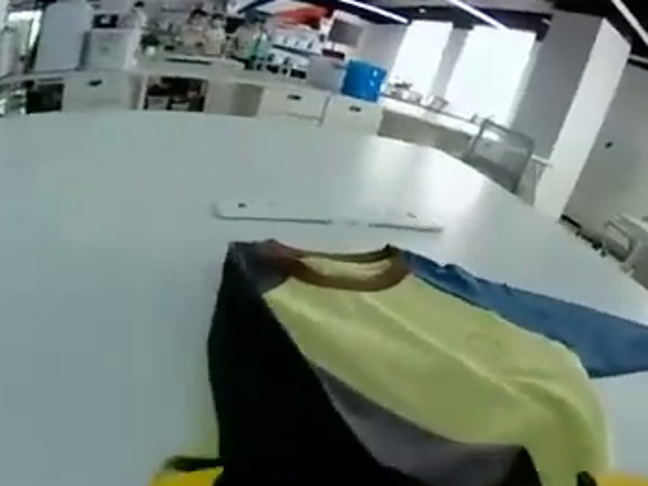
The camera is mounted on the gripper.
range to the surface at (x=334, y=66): 2.720 m
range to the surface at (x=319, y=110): 2.344 m
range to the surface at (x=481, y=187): 0.872 m
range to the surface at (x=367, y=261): 0.373 m
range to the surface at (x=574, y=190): 4.545 m
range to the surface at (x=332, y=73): 2.729 m
